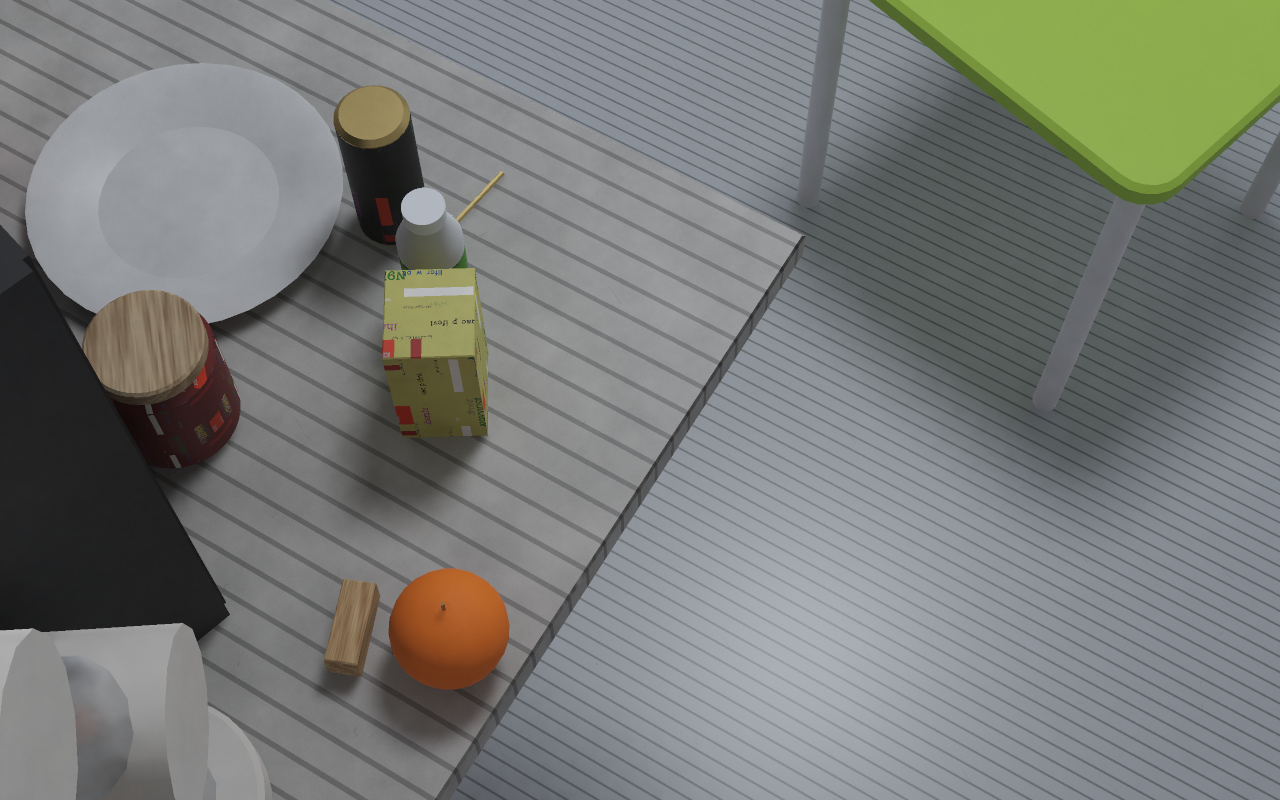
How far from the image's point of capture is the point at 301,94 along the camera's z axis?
1.43m

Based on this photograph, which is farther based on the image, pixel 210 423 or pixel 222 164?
pixel 222 164

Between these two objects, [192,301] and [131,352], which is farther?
[192,301]

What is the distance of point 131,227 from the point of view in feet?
4.50

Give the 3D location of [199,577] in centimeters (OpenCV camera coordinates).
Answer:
(-28.1, 11.3, 116.6)

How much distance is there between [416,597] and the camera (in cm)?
116.9

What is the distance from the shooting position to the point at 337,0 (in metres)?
2.37

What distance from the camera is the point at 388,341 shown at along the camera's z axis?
1.20 metres

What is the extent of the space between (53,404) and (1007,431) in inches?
53.69

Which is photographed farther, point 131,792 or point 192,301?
point 192,301

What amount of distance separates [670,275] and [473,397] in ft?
0.65

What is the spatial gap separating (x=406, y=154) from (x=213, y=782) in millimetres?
445

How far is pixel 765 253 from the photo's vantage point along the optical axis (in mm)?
1365

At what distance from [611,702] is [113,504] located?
98.2 centimetres

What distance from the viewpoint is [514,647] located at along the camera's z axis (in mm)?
1225

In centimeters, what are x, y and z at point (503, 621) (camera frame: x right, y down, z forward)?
(-8.8, 14.3, 118.0)

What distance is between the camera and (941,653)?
6.434ft
